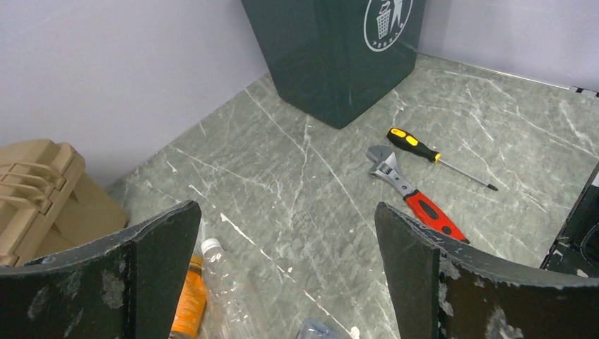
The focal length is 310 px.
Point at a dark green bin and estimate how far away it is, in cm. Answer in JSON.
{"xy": [340, 44], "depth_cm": 47.3}
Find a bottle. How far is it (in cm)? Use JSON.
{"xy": [236, 305], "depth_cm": 42.8}
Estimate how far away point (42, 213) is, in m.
0.40
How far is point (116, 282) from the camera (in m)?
0.08
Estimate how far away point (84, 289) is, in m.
0.07
